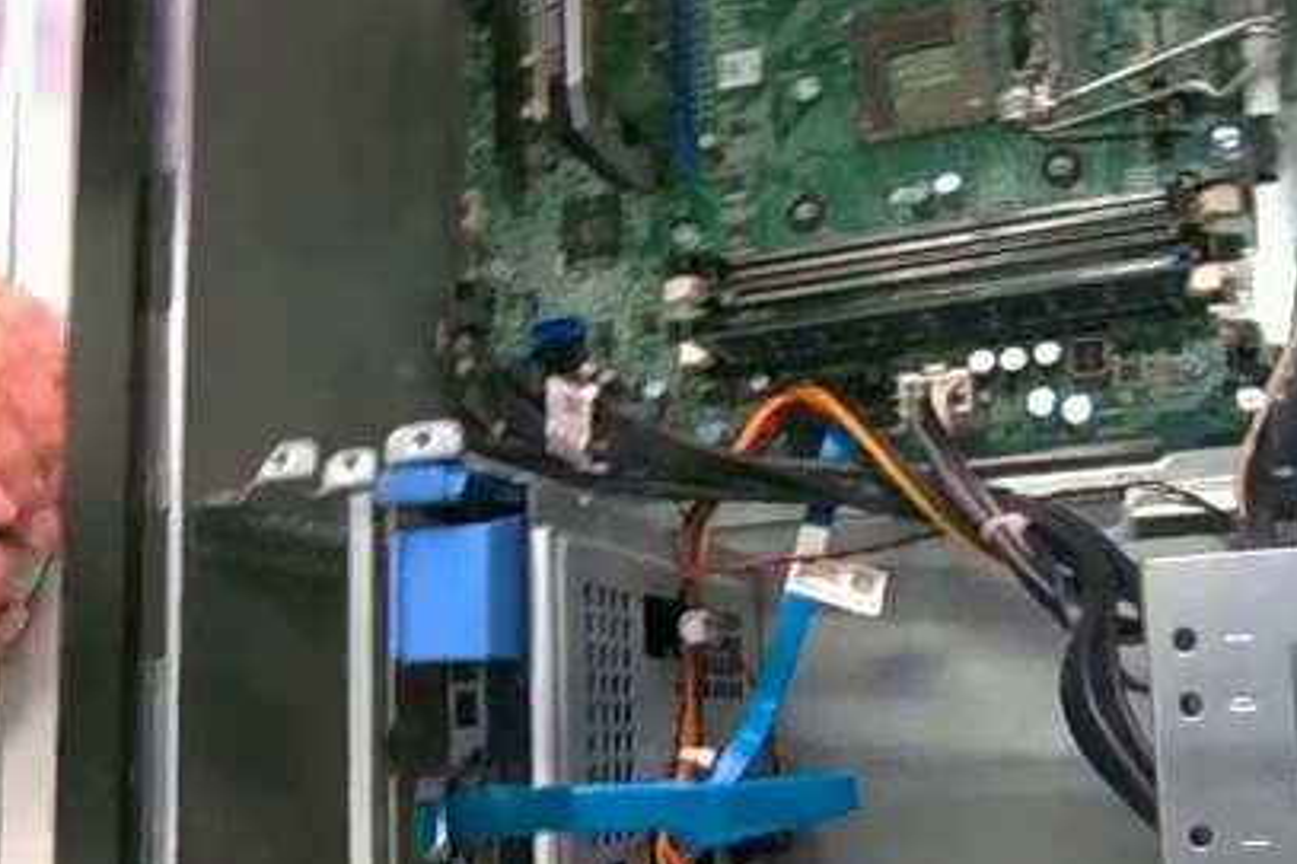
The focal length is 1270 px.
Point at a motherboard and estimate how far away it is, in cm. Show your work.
Location: (862, 74)
Opposite edges: (472, 113), (1243, 125)
Apparent size = sqrt((1243 - 472)**2 + (125 - 113)**2) = 771 px
Real size ~ 24.9 cm
Distance = focal length * real size / apparent size = 1270 * 24.9 / 771 = 41.0 cm
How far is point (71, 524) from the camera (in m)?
0.272
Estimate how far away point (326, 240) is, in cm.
35.0
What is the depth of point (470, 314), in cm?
41.9
